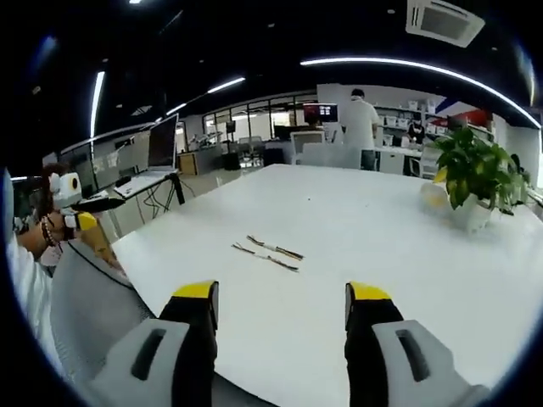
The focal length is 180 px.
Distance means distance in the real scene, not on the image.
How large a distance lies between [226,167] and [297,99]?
3.179 metres

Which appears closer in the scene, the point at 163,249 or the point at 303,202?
the point at 163,249

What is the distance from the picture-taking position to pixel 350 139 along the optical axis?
7.396 ft

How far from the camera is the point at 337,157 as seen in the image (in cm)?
116.3

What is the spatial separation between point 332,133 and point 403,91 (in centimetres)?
288.5

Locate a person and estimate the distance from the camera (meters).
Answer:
[359,127], 2.106 meters

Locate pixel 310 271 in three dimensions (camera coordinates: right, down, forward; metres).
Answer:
(0.062, 0.124, 0.325)

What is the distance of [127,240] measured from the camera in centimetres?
44.9

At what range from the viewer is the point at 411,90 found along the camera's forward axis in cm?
322.7

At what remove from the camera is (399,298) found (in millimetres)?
226

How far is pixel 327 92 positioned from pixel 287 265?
5821mm

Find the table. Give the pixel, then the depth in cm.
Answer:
(383, 228), 42.9 cm

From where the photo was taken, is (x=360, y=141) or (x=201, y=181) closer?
(x=360, y=141)

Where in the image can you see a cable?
(274, 248)

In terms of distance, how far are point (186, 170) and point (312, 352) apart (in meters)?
5.696

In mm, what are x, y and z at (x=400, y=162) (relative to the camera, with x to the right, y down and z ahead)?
(1938, -703, 2292)

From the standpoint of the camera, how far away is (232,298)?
27.5 cm

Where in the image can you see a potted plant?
(468, 176)

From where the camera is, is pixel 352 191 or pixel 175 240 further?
pixel 352 191

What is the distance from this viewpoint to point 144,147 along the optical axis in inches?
180.76

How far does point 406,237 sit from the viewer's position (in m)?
0.373
